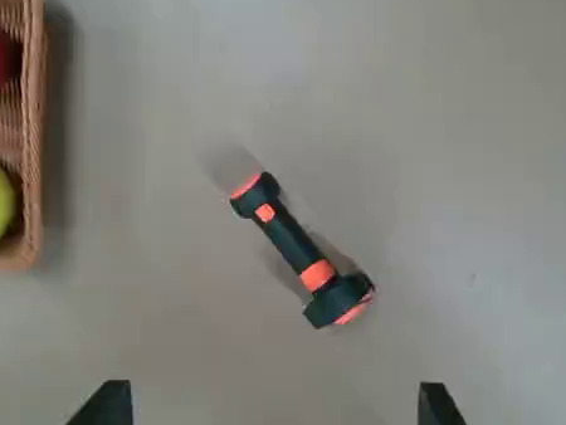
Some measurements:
**Question:** What is the direct line distance between the spot at (x=99, y=57) and the spot at (x=447, y=147) (cm)? Roughly is fine.
**Answer:** 38 centimetres

**Question:** camera to the spot at (x=1, y=1) distance pls
Measure in cm. Roughly is fine.
**Answer:** 50 centimetres

**Question:** camera to the spot at (x=501, y=270) distance pls
Measure in cm. Roughly is fine.
**Answer:** 55 centimetres

